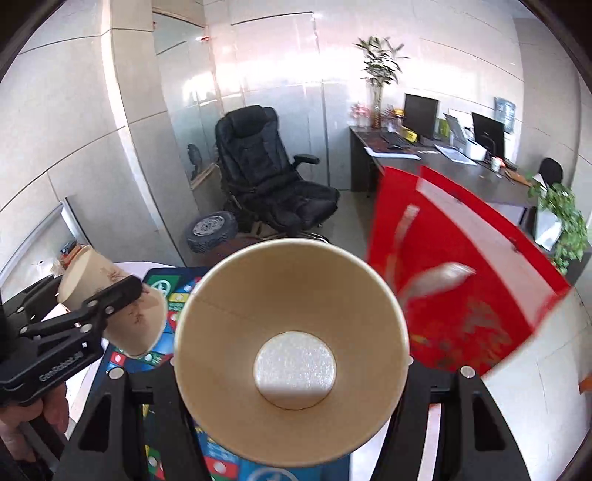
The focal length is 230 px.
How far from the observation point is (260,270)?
85 mm

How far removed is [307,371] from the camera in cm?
11.2

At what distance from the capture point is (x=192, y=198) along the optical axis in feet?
4.696

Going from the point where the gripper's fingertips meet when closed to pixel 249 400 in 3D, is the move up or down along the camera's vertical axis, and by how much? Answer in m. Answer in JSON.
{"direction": "down", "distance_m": 0.028}

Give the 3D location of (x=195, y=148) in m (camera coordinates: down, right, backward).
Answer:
(-0.951, -0.840, -1.709)

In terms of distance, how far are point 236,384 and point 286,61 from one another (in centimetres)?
240.3

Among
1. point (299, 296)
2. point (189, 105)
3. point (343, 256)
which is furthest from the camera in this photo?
point (189, 105)

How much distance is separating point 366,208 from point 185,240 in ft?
5.401

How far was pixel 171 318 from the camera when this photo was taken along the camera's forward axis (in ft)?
1.596

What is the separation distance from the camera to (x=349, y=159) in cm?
219.6

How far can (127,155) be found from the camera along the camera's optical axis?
853mm

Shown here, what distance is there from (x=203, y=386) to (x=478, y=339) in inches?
7.69

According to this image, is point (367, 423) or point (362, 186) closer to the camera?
point (367, 423)

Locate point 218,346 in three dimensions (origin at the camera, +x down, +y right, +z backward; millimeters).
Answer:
(36, -30, -84)

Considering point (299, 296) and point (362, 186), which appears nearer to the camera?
point (299, 296)

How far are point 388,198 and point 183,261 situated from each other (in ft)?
4.399

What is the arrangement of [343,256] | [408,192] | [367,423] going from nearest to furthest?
[367,423], [343,256], [408,192]

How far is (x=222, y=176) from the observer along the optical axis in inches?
69.52

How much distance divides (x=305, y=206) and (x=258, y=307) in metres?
1.400

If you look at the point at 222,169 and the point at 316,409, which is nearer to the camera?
the point at 316,409

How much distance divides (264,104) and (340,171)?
1075mm

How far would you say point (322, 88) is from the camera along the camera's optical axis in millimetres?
1729

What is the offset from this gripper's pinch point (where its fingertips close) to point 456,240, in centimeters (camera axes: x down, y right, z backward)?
(-5.1, 14.1, -3.0)

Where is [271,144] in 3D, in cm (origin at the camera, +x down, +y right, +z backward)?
(-86.1, -15.4, -158.3)

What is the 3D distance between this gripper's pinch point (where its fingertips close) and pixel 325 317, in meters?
0.031

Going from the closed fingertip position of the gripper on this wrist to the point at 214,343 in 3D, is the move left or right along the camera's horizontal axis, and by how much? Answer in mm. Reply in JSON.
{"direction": "left", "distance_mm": 32}

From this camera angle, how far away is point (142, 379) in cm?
6.4
